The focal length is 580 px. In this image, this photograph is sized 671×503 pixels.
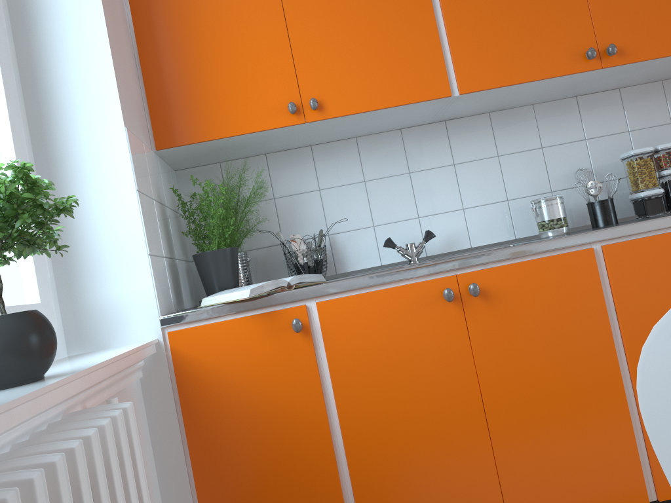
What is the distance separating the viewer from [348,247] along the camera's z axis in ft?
7.67

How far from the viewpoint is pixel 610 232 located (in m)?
1.69

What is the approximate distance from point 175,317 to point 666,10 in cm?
199

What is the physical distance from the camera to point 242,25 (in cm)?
201

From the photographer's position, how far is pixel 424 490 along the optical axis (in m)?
1.63

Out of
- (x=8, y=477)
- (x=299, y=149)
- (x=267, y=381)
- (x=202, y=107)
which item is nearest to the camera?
(x=8, y=477)

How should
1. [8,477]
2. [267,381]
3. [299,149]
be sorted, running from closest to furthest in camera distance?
[8,477] → [267,381] → [299,149]

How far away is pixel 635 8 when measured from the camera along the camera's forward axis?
2.06m

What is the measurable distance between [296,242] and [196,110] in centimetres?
64

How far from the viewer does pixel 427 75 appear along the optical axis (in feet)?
6.63

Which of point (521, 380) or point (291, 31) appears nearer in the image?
point (521, 380)

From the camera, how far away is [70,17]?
167 cm

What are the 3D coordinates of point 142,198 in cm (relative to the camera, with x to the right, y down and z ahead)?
(-51, -13, 169)

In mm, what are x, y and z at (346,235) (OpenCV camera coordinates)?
(116, -39, 2339)

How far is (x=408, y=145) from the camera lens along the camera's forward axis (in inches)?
93.3

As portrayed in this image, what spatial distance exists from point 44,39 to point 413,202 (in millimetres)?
1422

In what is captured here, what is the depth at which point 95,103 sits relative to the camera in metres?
1.66

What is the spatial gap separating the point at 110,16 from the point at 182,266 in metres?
0.85

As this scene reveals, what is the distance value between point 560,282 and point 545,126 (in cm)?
96

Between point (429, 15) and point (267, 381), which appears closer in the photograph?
point (267, 381)

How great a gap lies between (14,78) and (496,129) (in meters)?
1.76

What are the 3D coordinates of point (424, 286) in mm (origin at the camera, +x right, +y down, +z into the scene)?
(306, 119, 1664)
